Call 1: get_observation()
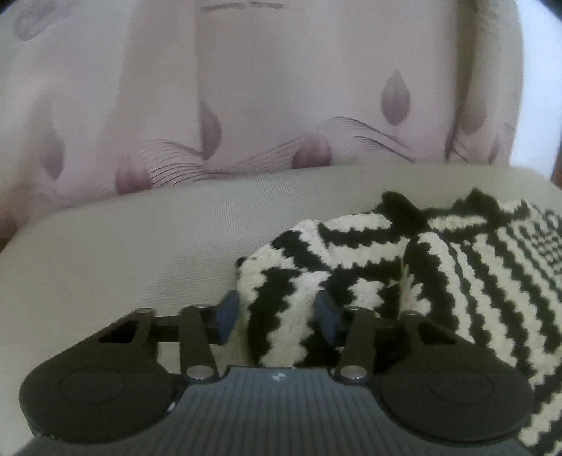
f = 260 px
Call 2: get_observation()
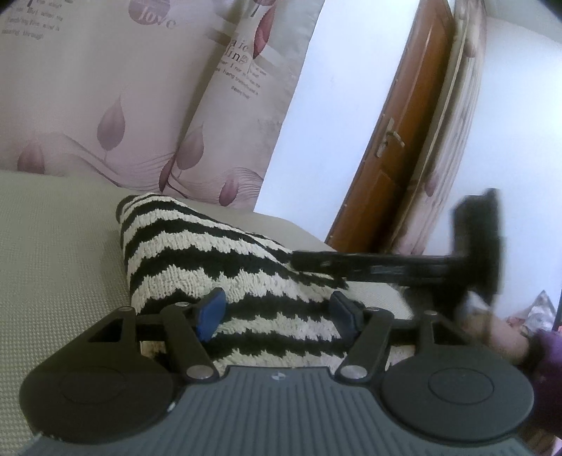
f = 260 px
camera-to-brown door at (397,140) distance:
99.9 cm.
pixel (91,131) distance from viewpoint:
34.4 cm.
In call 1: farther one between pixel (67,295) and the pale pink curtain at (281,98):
The pale pink curtain at (281,98).
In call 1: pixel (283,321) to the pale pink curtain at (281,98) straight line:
27.1 cm.
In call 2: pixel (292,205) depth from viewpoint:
78.9 cm.
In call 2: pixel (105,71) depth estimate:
30.6 cm.
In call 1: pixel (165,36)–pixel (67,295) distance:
30.3 cm.
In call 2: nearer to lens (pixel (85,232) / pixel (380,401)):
Pixel (380,401).
